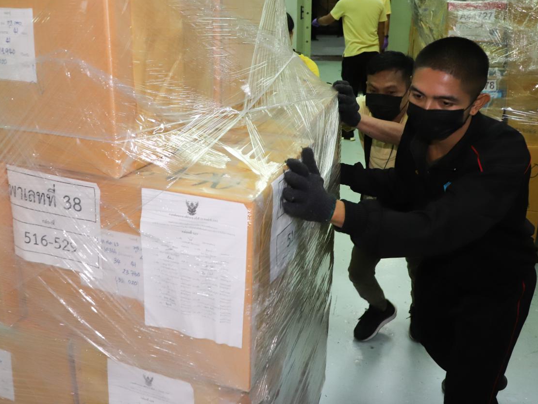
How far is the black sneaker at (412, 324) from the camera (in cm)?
206.6
